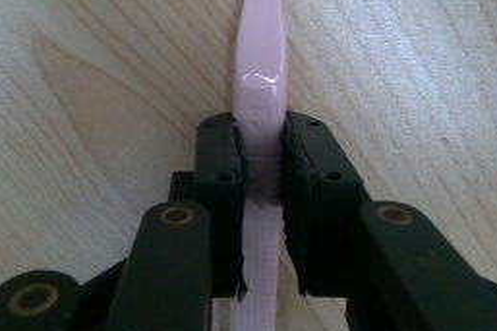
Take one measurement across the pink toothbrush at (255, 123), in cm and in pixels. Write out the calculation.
Real size ~ 1.0 cm
Opposite edges: (234, 123), (283, 124)
Size in the image = sqrt((283 - 234)**2 + (124 - 123)**2) = 49 px
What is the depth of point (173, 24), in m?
0.103
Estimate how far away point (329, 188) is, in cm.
7.1
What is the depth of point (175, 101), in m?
0.109
